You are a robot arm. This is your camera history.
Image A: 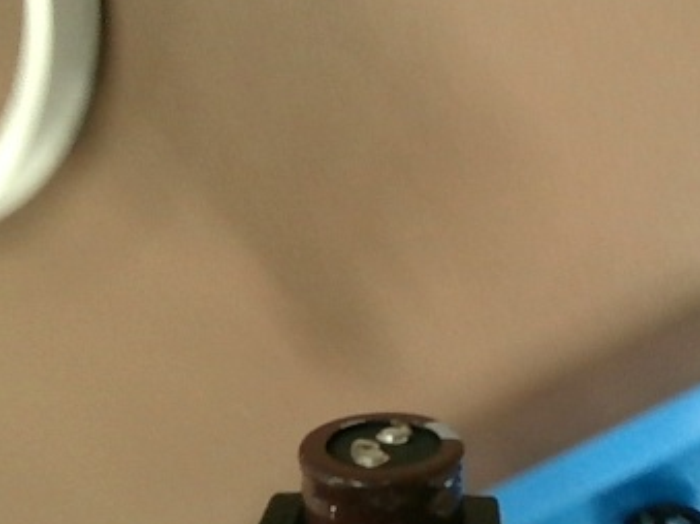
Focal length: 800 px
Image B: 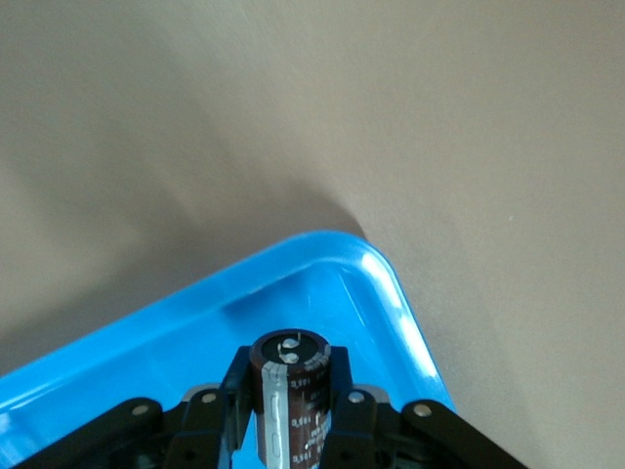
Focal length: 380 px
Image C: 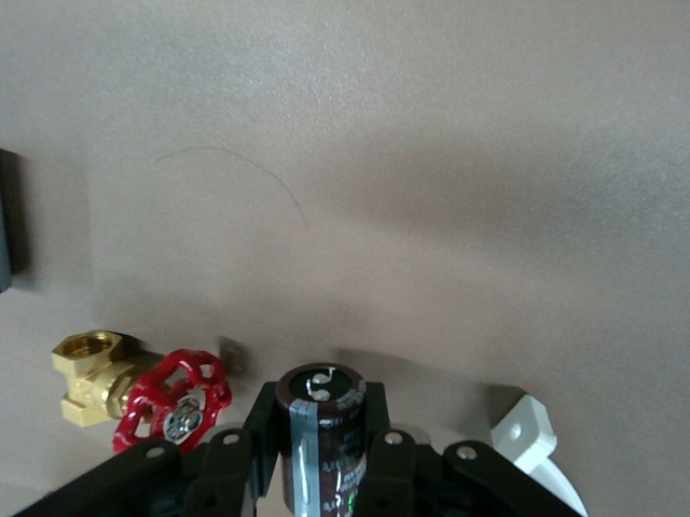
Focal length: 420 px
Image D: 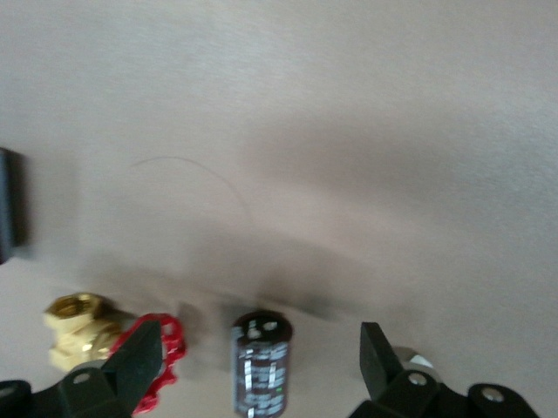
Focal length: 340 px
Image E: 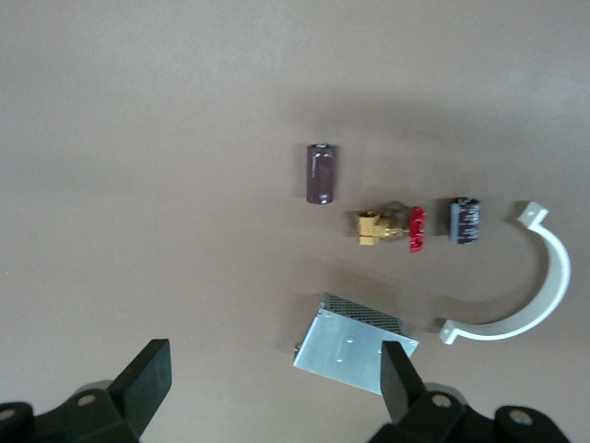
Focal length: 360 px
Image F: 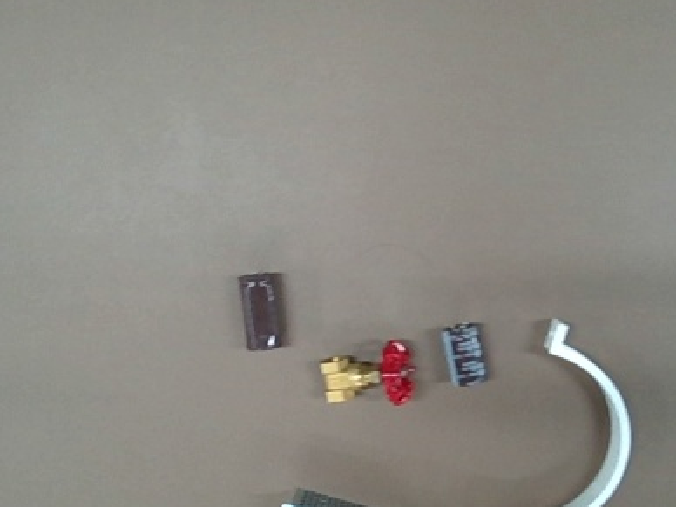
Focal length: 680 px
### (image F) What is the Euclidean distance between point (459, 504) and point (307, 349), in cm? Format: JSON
{"value_cm": 18.7}

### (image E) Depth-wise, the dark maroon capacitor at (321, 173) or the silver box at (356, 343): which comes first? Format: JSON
{"value": "dark maroon capacitor"}

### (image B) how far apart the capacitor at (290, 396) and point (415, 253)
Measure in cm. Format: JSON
{"value_cm": 10.6}

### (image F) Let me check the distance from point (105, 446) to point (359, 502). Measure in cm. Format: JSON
{"value_cm": 22.8}

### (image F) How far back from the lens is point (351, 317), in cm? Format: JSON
{"value_cm": 56.3}

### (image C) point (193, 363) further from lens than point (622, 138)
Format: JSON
{"value": true}

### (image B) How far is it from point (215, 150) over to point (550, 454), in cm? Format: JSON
{"value_cm": 28.0}

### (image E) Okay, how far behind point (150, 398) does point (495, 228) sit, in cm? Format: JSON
{"value_cm": 28.4}

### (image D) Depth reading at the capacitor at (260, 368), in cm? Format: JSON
{"value_cm": 15.4}

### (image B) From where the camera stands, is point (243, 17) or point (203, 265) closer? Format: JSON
{"value": "point (243, 17)"}

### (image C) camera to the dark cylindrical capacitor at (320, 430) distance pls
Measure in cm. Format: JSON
{"value_cm": 13.0}

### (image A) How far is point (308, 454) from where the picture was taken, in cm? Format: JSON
{"value_cm": 14.5}

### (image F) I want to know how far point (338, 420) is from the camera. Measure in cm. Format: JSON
{"value_cm": 56.7}

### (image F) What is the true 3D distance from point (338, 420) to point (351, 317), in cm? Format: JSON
{"value_cm": 8.9}

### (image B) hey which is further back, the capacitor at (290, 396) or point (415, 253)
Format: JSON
{"value": "point (415, 253)"}

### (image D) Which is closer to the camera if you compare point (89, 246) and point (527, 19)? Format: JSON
{"value": "point (527, 19)"}

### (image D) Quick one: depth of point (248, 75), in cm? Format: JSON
{"value_cm": 14.5}

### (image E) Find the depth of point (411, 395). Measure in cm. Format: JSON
{"value_cm": 11.4}

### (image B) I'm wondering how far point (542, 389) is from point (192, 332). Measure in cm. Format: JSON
{"value_cm": 21.2}

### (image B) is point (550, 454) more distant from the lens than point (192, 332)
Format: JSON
{"value": true}

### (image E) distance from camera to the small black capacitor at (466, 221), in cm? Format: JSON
{"value_cm": 38.6}

